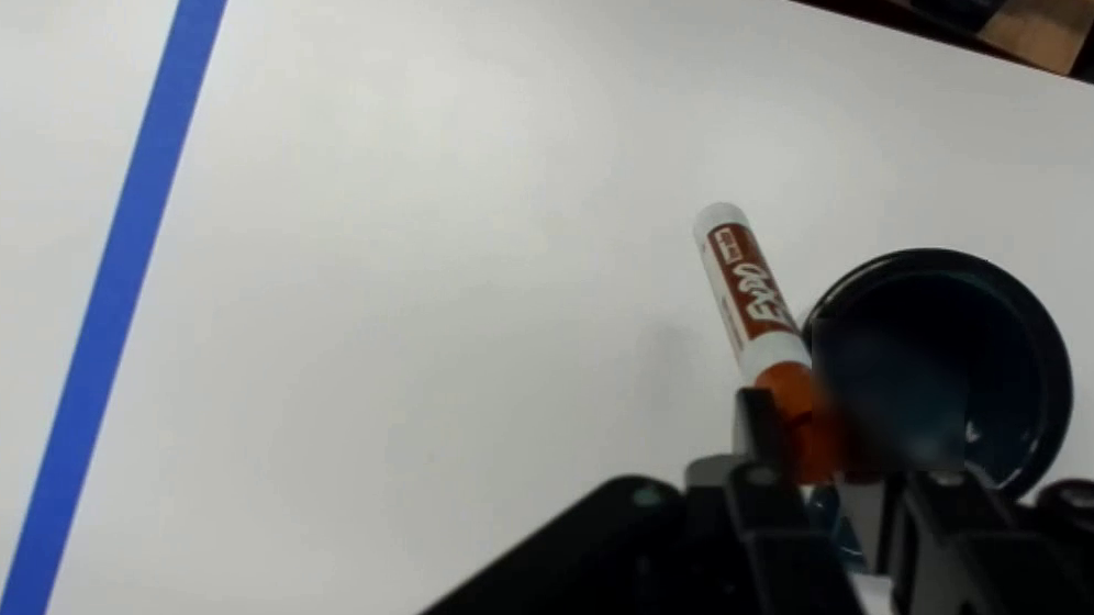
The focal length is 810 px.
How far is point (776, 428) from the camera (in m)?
0.147
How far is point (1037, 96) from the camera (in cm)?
38.9
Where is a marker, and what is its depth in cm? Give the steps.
Pixel: (745, 284)
Endpoints: (735, 358), (800, 331)
Size in the image = sqrt((800 - 735)^2 + (358 - 331)^2) = 70 px
Physical size ≈ 1.7 cm
Depth = focal length * physical size / size in the image = 810 * 1.7 / 70 = 19.7 cm
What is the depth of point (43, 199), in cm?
40.3
